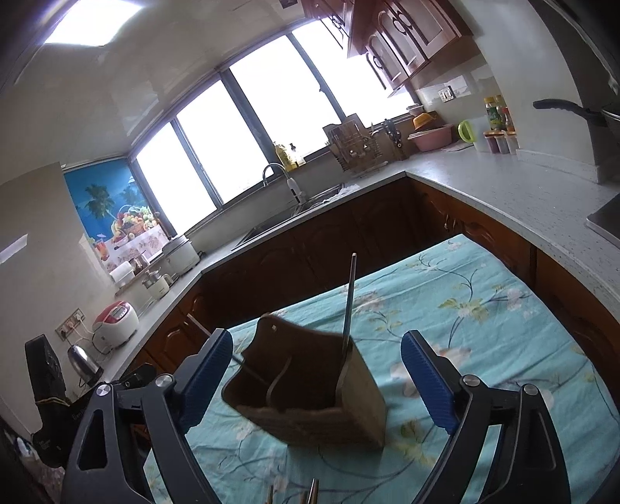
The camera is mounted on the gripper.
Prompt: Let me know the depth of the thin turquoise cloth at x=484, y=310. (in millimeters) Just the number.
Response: 268

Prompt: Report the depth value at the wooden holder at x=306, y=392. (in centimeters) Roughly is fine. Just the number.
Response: 21

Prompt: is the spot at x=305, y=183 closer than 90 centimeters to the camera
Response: No

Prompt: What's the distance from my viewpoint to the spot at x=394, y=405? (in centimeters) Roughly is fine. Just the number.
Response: 23

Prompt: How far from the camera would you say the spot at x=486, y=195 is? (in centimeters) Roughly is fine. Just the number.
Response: 43

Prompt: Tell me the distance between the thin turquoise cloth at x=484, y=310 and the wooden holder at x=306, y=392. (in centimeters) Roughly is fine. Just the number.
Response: 26

